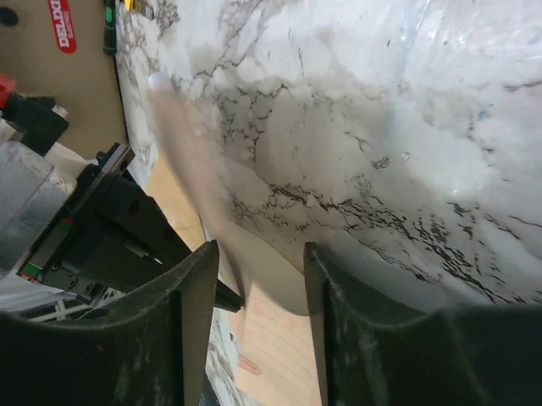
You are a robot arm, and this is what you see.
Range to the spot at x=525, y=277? About 7.8cm
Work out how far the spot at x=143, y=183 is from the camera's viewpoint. About 52.7cm
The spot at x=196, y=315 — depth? About 11.1cm
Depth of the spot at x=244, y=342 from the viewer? About 23.6cm
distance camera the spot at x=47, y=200 About 11.3cm
